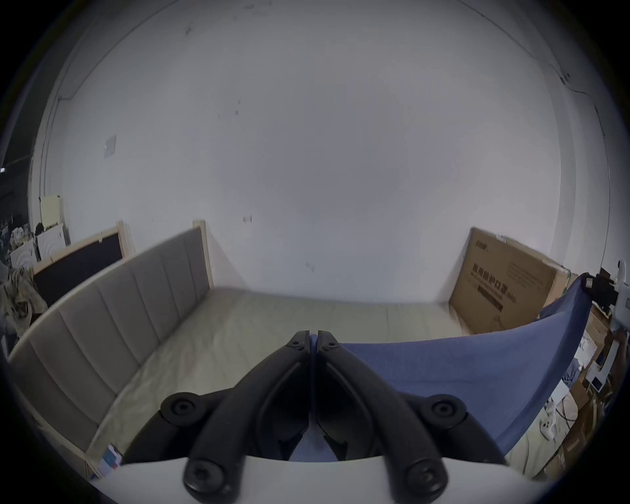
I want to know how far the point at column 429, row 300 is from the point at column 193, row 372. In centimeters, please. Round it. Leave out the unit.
126

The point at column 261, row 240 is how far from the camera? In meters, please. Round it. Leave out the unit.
0.93

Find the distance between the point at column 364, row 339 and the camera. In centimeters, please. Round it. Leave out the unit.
71

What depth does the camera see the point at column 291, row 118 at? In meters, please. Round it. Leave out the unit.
0.71

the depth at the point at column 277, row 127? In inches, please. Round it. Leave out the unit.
29

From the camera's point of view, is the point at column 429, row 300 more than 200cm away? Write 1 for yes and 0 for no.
0

